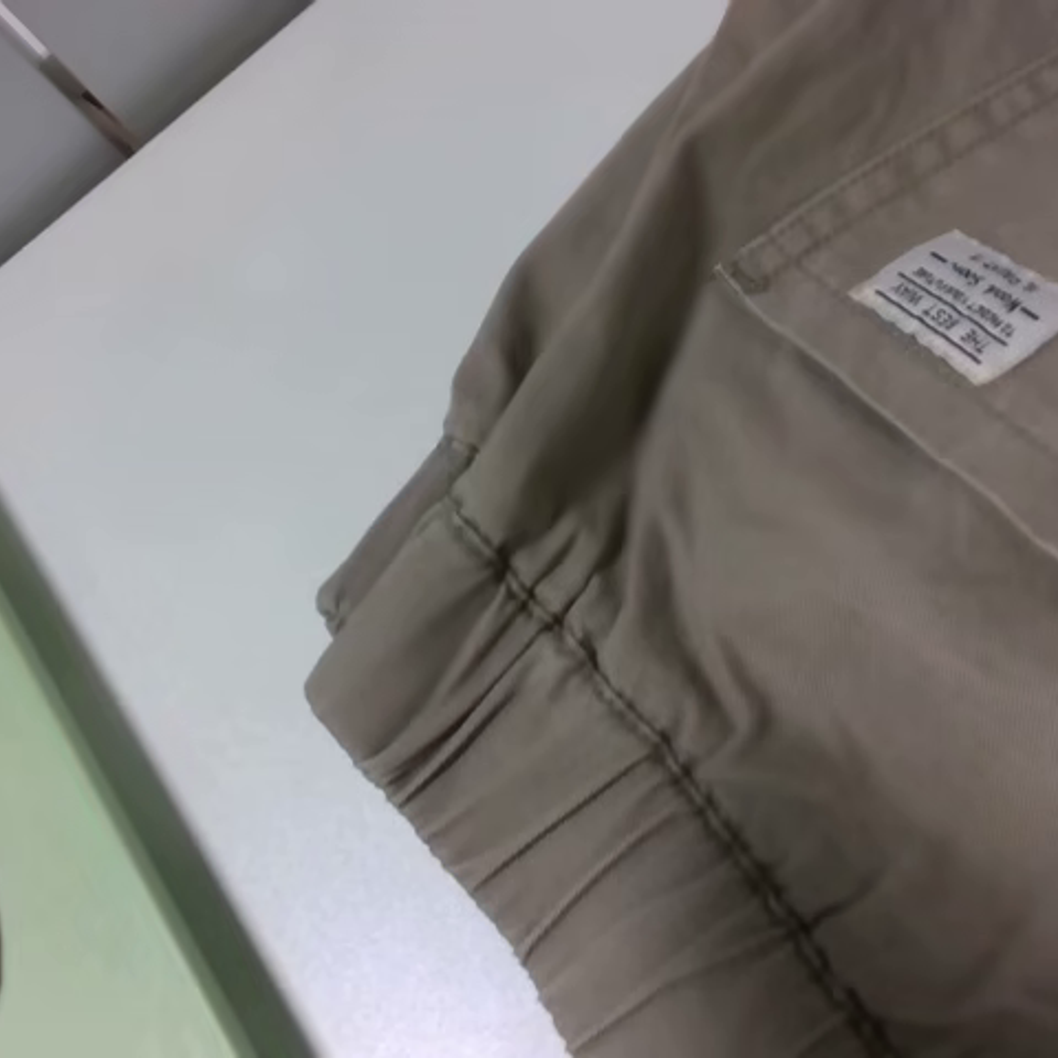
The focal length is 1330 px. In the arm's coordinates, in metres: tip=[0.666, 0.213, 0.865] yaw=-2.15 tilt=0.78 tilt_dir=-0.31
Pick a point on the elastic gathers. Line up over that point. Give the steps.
Elastic gathers: pixel (613, 730)
Going straight down, the gripper lands at: (667, 923)
Error right in the picture ≈ -0.007 m
Error up in the picture ≈ 0.031 m
Picture right, in the arm's axes = (cos(yaw), sin(yaw)) = (cos(-2.15), sin(-2.15)) = (-0.547, -0.837)
Picture up, in the arm's axes = (-sin(yaw), cos(yaw)) = (0.837, -0.547)
Move = error right × picture right + error up × picture up = -0.007 × (-0.547, -0.837) + 0.031 × (0.837, -0.547) = (0.030, -0.011) m
Target = tip + move = (0.666, 0.213) + (0.030, -0.011) = (0.696, 0.202) m
Length of the move = √(0.030² + (-0.011)²) = 0.032 m
Lined up already (within 0.02 m)? 0.032 ≥ 0.02, so no
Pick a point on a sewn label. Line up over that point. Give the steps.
Sewn label: pixel (966, 298)
Going straight down, the gripper lands at: (667, 923)
Error right in the picture ≈ 0.056 m
Error up in the picture ≈ 0.100 m
Picture right, in the arm's axes = (cos(yaw), sin(yaw)) = (cos(-2.15), sin(-2.15)) = (-0.547, -0.837)
Picture up, in the arm's axes = (-sin(yaw), cos(yaw)) = (0.837, -0.547)
Move = error right × picture right + error up × picture up = 0.056 × (-0.547, -0.837) + 0.100 × (0.837, -0.547) = (0.053, -0.102) m
Target = tip + move = (0.666, 0.213) + (0.053, -0.102) = (0.719, 0.111) m
Length of the move = √(0.053² + (-0.102)²) = 0.115 m
Lined up already (within 0.02 m)? 0.115 ≥ 0.02, so no
